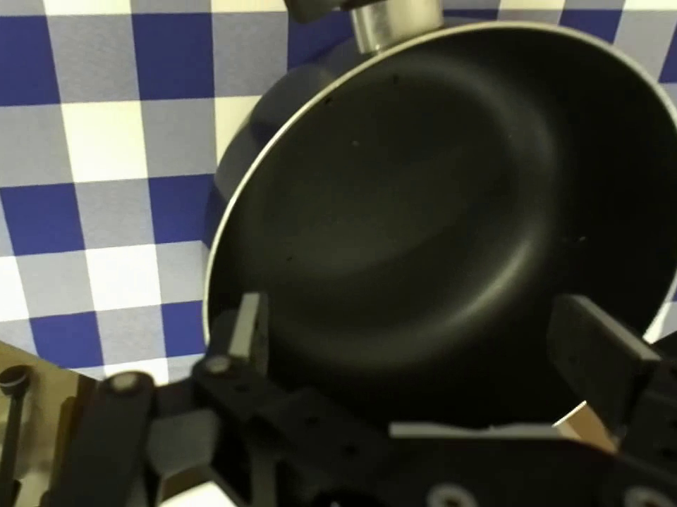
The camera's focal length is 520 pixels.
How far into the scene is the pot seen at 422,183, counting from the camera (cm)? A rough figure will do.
The pot seen at 422,183 lies at roughly 34 cm from the camera.
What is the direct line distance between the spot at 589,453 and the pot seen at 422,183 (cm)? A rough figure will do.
The distance from the spot at 589,453 to the pot seen at 422,183 is 25 cm.
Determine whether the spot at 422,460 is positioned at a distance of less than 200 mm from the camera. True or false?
true
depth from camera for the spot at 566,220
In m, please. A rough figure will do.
The spot at 566,220 sits 0.33 m from the camera.
